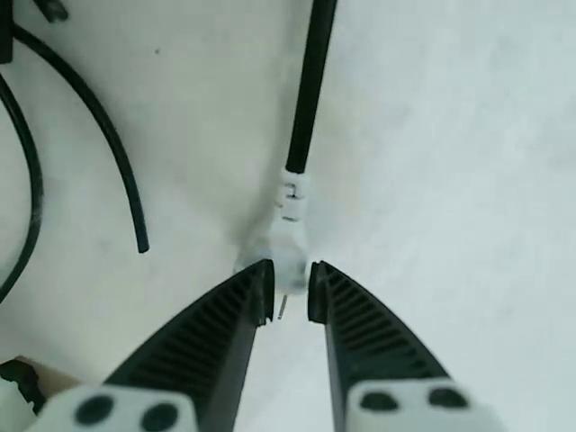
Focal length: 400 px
- How much distance separates the camera from the spot at (215,331)?
- 9.7cm
- Which of the white counter @ (468,135) and the spot at (553,382) is the camera farther from?
- the spot at (553,382)
- Taking 32cm as the threshold, is the spot at (49,292) beyond it from the camera? Write 1 for yes and 0 for no.
- 0
